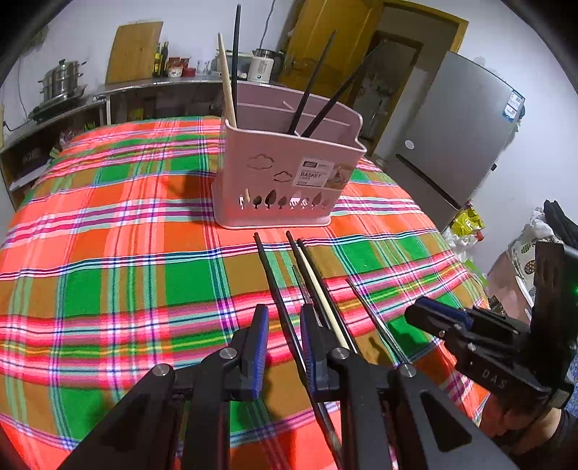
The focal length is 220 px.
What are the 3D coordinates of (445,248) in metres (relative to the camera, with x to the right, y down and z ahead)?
(0.291, -0.008, 0.331)

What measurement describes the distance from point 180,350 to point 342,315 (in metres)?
0.144

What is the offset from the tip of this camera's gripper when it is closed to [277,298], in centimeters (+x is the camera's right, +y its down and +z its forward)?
(-0.7, 0.6, 6.2)

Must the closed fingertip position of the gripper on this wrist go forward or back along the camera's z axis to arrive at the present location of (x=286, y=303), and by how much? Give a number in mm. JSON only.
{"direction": "forward", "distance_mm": 63}

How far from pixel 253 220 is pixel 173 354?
6.20 inches

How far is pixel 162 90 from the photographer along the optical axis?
987 mm

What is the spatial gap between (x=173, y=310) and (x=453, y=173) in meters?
1.259

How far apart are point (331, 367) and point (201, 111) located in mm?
1687

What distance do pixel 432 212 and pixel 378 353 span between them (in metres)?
1.145

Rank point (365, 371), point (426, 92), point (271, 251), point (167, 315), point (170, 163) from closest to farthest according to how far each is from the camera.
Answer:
point (365, 371), point (167, 315), point (271, 251), point (170, 163), point (426, 92)

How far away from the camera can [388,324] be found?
20.5 cm

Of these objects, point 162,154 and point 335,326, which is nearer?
point 335,326

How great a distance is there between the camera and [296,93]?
0.217 m

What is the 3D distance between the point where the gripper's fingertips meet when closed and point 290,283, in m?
0.079

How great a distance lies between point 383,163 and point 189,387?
3.137 meters

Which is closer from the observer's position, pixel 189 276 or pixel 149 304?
pixel 149 304

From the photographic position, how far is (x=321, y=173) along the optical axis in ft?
0.708

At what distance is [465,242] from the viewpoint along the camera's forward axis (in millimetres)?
1017

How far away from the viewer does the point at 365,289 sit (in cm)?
22.8

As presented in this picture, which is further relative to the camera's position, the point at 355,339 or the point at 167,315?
the point at 355,339

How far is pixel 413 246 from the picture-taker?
0.304m

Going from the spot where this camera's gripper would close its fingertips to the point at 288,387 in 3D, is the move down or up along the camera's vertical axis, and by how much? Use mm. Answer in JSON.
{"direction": "down", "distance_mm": 66}

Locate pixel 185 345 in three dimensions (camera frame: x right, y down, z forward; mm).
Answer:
(-76, 70, 144)

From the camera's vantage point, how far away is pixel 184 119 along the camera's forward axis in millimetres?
440

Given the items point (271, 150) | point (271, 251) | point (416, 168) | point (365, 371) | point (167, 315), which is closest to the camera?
point (365, 371)

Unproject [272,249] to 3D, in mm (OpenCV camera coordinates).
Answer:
(-14, -3, 229)

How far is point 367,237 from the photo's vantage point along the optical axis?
0.938ft
